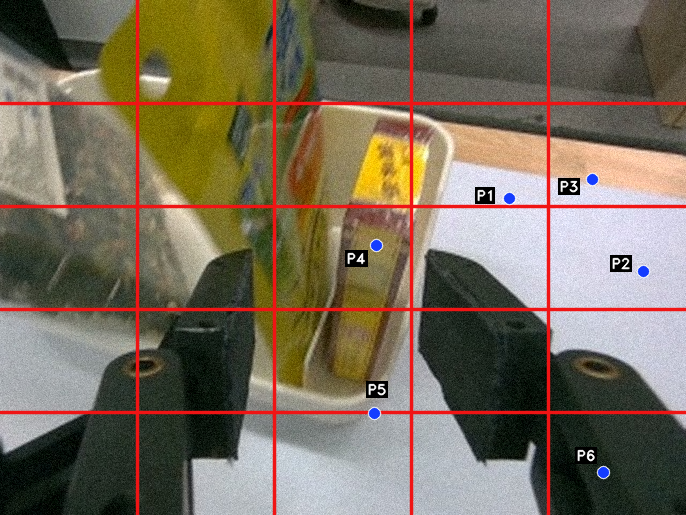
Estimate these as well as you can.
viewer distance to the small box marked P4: 6.4 inches
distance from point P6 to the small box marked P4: 4.5 inches
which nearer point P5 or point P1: point P5
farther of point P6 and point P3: point P3
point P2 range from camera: 11.7 inches
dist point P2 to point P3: 4.1 inches
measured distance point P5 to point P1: 7.1 inches
